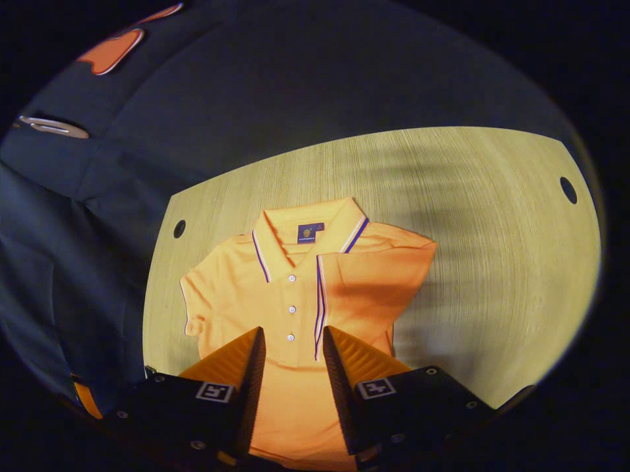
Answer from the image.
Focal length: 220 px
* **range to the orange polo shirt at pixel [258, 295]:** 269 millimetres
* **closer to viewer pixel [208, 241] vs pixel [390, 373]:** pixel [390, 373]
